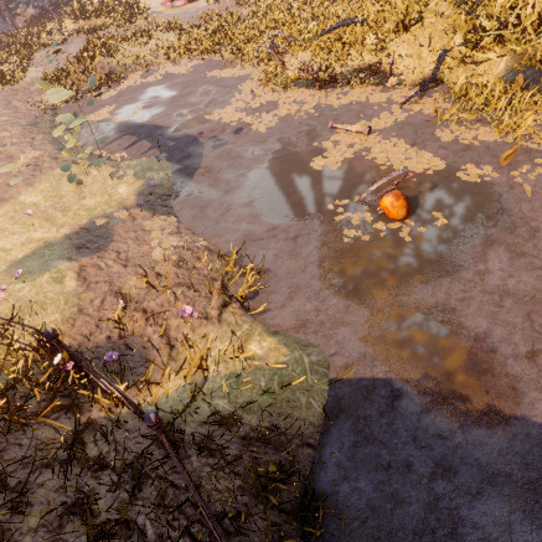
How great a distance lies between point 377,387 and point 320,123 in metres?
7.82

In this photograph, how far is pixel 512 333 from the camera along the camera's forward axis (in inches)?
226

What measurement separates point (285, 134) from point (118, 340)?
717 cm

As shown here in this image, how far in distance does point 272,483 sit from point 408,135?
8.45 meters

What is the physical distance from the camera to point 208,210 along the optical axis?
8701 millimetres

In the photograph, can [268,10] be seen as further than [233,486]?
Yes

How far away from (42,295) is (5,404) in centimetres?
232

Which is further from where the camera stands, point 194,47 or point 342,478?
point 194,47

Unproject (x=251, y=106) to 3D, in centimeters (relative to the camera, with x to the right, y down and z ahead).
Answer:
(-67, -519, 1244)

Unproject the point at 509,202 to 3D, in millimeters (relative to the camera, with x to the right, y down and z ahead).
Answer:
(4234, -1231, 7643)

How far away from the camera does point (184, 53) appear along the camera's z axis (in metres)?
17.4

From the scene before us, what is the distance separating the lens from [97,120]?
533 inches

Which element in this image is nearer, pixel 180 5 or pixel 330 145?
pixel 330 145

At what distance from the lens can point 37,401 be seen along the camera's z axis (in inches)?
184

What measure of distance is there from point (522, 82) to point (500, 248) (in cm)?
565

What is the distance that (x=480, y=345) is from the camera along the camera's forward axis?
223 inches

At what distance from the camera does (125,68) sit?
665 inches

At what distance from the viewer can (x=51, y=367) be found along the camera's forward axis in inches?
216

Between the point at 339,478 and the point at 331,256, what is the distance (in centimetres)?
368

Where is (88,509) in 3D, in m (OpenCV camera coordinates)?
(-1.74, 2.27, 3.63)

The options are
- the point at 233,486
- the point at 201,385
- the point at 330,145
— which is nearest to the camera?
the point at 233,486

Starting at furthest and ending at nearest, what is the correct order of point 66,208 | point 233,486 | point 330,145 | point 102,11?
point 102,11 > point 330,145 > point 66,208 > point 233,486

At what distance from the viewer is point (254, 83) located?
1367 centimetres
